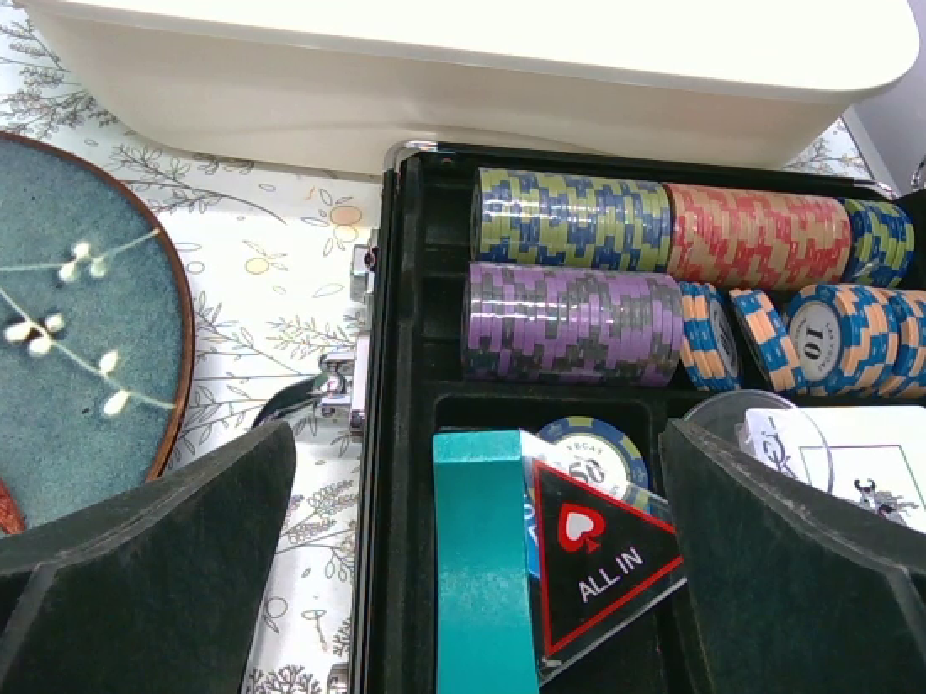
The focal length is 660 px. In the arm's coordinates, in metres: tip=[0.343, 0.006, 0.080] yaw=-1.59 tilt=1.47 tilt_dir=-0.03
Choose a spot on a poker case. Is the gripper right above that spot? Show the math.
Poker case: at (640, 691)
Spot straight below the gripper: (460, 499)
Gap right in the picture ≈ 0.053 m
Gap up in the picture ≈ -0.043 m
Picture right, in the arm's axes = (cos(yaw), sin(yaw)) = (cos(-1.59), sin(-1.59)) = (-0.019, -1.000)
Picture up, in the arm's axes = (-sin(yaw), cos(yaw)) = (1.000, -0.019)
Move = gap right * picture right + gap up * picture up = 0.053 * (-0.019, -1.000) + (-0.043) * (1.000, -0.019) = (-0.044, -0.052) m
Goal = tip + move = (0.343, 0.006) + (-0.044, -0.052) = (0.299, -0.046) m
Length of the move = sqrt((-0.044)^2 + (-0.052)^2) = 0.068 m
Lined up (within 0.02 m)? 0.068 >= 0.02, so no
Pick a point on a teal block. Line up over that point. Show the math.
Teal block: at (487, 672)
Spot straight below the gripper: (460, 499)
Gap right in the picture ≈ 0.008 m
Gap up in the picture ≈ -0.043 m
Picture right, in the arm's axes = (cos(yaw), sin(yaw)) = (cos(-1.59), sin(-1.59)) = (-0.019, -1.000)
Picture up, in the arm's axes = (-sin(yaw), cos(yaw)) = (1.000, -0.019)
Move = gap right * picture right + gap up * picture up = 0.008 * (-0.019, -1.000) + (-0.043) * (1.000, -0.019) = (-0.043, -0.007) m
Goal = tip + move = (0.343, 0.006) + (-0.043, -0.007) = (0.300, -0.001) m
Length of the move = sqrt((-0.043)^2 + (-0.007)^2) = 0.044 m
Lined up before the move (within 0.02 m)? 0.044 >= 0.02, so no
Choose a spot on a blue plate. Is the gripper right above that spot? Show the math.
Blue plate: at (68, 329)
Spot straight below the gripper: (460, 499)
Gap right in the picture ≈ -0.128 m
Gap up in the picture ≈ 0.057 m
Picture right, in the arm's axes = (cos(yaw), sin(yaw)) = (cos(-1.59), sin(-1.59)) = (-0.019, -1.000)
Picture up, in the arm's axes = (-sin(yaw), cos(yaw)) = (1.000, -0.019)
Move = gap right * picture right + gap up * picture up = -0.128 * (-0.019, -1.000) + 0.057 * (1.000, -0.019) = (0.059, 0.127) m
Goal = tip + move = (0.343, 0.006) + (0.059, 0.127) = (0.402, 0.133) m
Length of the move = sqrt(0.059^2 + 0.127^2) = 0.140 m
Lined up (within 0.02 m)? 0.140 >= 0.02, so no
